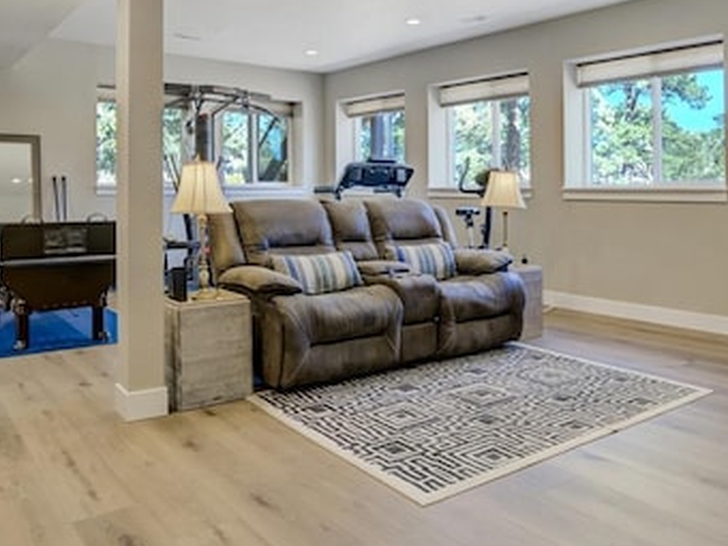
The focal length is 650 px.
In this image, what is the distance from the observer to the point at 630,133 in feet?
17.8

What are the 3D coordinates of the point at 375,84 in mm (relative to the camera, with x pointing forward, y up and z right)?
(7545, 2241, 133)

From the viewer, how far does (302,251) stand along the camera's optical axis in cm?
405

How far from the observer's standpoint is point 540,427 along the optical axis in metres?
3.02

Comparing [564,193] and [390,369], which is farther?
[564,193]

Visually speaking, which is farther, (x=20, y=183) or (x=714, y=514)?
(x=20, y=183)

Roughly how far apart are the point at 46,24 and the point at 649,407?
16.0 ft

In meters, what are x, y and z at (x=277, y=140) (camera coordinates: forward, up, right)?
(8.28, 1.73, -1.13)

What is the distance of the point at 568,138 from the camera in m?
5.68

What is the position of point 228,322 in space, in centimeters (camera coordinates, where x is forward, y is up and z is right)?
(329, -24, -69)

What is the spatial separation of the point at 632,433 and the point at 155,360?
7.14 feet

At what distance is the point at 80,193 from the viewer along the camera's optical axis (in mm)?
6798

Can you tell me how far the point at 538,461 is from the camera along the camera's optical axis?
8.74 ft

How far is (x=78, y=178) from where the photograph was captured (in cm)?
678

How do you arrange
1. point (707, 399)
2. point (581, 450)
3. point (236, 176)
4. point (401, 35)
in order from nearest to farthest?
point (581, 450), point (707, 399), point (401, 35), point (236, 176)

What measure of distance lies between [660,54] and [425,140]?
101 inches

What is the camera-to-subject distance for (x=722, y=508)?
2.31 meters

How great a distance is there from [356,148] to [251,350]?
5.31 m

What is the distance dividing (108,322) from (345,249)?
2.25 meters

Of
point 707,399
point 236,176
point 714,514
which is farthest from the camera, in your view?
point 236,176

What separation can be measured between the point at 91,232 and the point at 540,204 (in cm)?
382

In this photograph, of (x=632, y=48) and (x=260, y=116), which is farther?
(x=260, y=116)

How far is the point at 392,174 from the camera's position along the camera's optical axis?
19.7 ft
